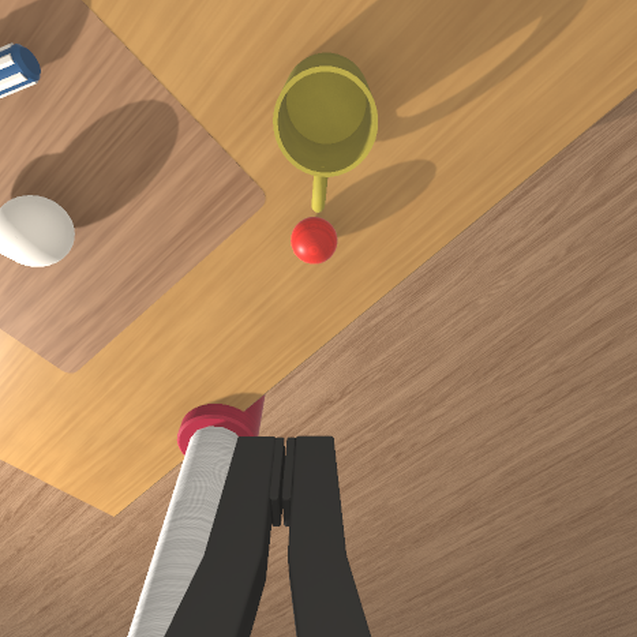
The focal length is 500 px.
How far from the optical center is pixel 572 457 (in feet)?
5.22

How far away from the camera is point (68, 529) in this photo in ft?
6.06

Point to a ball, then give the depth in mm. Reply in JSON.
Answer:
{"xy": [314, 240], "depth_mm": 410}

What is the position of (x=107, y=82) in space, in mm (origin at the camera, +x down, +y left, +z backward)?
(-178, 159, -385)

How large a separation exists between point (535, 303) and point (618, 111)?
469mm

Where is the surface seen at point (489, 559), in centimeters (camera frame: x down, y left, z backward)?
(93.2, -65.8, -190.6)

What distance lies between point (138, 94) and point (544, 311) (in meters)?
1.17

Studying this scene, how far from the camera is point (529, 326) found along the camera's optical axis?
1.32 meters

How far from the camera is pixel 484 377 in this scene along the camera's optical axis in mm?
1420

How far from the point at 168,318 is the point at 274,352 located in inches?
4.37

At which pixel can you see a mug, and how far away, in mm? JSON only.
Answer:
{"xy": [325, 119], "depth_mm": 392}

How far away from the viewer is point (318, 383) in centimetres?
144.6

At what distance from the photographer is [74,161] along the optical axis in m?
0.42

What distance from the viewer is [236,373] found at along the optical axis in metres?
0.54

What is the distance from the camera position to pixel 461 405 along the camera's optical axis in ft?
4.86

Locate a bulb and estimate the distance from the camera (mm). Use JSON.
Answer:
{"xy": [22, 232], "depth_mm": 393}

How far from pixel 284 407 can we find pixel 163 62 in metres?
1.21
